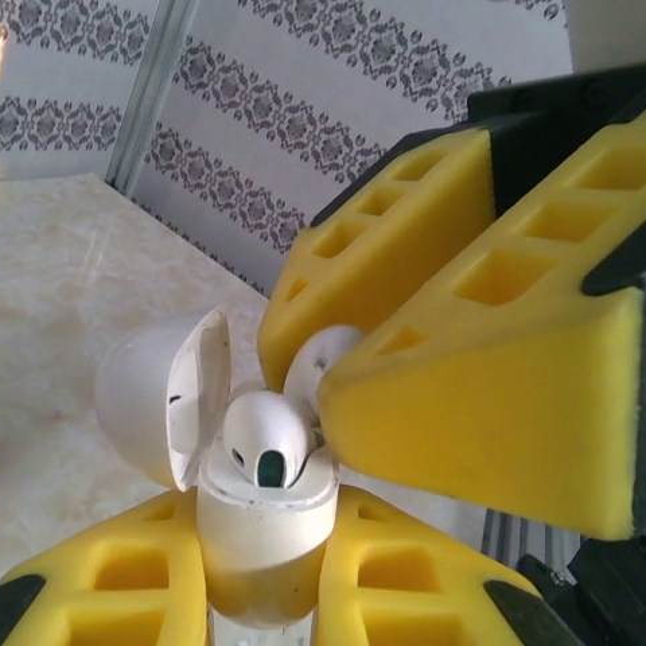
(1) Sweeping your eyes across this photo in one direction, from which side, left or right, should you start so that the lid at x=162, y=384 is seen before the white earbud at x=269, y=440?
Solution: Left
(2) Someone meant to say 'the left one' of the lid at x=162, y=384 and the white earbud at x=269, y=440, as the camera sees them, but said 'the right one' by mistake. Which did they intend, the lid at x=162, y=384 or the white earbud at x=269, y=440?
Solution: The lid
